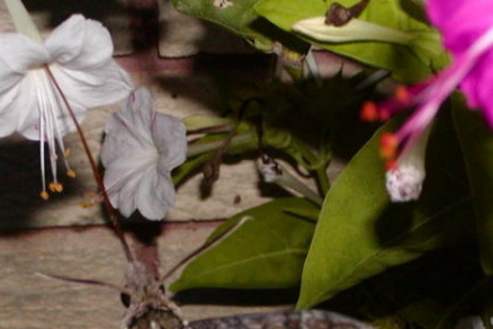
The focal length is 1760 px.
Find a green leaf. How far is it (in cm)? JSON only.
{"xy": [383, 221], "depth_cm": 41.6}
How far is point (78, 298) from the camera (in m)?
0.589
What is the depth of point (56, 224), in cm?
57.1
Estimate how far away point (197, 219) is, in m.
0.570
